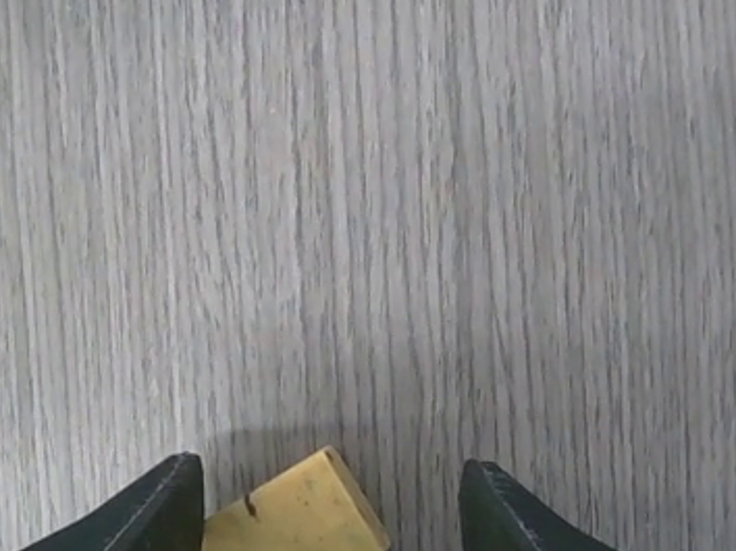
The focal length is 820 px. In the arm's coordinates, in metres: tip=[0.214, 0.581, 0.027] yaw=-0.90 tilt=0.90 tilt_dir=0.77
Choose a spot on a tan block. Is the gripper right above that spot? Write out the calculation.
Tan block: at (306, 531)
Where the gripper would land: (329, 477)
Offset right in the image: about -0.003 m
Offset up in the image: about -0.009 m
Image right, in the arm's axes = (cos(yaw), sin(yaw)) = (cos(-0.90), sin(-0.90)) = (0.622, -0.783)
Image up, in the arm's axes = (-sin(yaw), cos(yaw)) = (0.783, 0.622)
Move = offset right * image right + offset up * image up = -0.003 * (0.622, -0.783) + (-0.009) * (0.783, 0.622) = (-0.009, -0.003) m
New position = tip + move = (0.214, 0.581) + (-0.009, -0.003) = (0.205, 0.578) m
Length of the move = sqrt((-0.009)^2 + (-0.003)^2) = 0.009 m
Lined up (within 0.02 m)? 0.009 < 0.02, so yes
